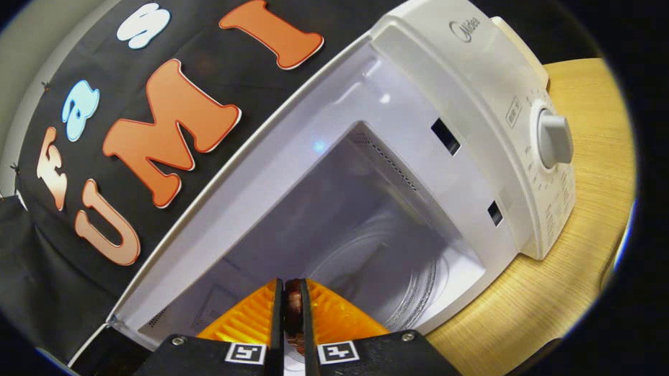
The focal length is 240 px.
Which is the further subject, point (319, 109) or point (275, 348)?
point (319, 109)

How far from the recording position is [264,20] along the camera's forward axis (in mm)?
461

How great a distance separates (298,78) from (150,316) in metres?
0.590

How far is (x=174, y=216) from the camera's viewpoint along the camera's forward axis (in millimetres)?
516

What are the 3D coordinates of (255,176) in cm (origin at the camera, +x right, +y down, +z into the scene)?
(-3.6, -0.6, 10.1)

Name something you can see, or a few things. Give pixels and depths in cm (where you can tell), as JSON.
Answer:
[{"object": "round glass turntable", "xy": [381, 275]}, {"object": "white microwave oven", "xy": [461, 101], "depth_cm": 8.9}]

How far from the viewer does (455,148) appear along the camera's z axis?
0.368 ft

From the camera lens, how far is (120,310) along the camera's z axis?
0.106 m

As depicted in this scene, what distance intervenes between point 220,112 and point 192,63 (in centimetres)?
19.6

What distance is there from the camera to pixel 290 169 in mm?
103

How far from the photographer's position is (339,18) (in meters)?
0.497

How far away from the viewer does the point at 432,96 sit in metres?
0.097

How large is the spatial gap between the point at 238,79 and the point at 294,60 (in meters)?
0.156

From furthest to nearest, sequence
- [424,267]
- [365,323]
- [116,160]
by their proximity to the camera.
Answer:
1. [116,160]
2. [424,267]
3. [365,323]

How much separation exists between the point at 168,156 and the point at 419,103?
1.999 feet

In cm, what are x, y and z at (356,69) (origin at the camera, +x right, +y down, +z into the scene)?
(1.3, -6.2, 9.6)

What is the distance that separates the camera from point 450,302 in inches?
6.56
